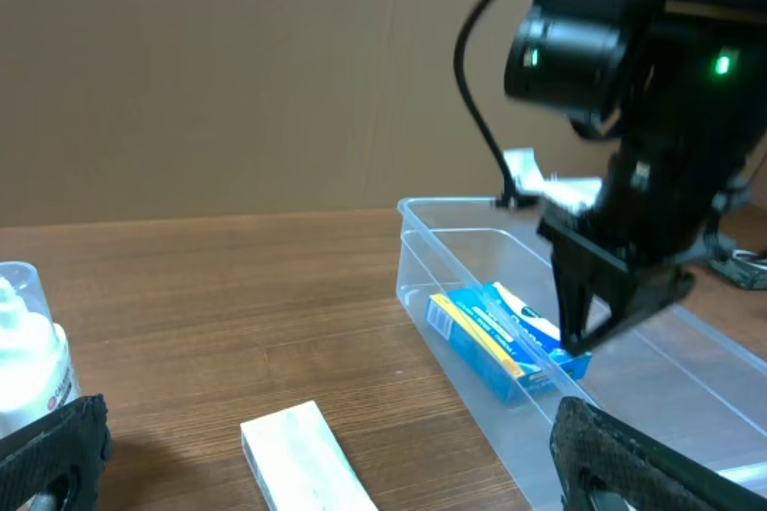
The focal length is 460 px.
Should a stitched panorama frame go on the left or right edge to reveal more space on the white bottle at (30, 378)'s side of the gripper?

left

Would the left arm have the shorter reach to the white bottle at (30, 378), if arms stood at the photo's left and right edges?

yes

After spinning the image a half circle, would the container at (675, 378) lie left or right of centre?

left

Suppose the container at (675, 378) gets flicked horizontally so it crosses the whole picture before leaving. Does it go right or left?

left

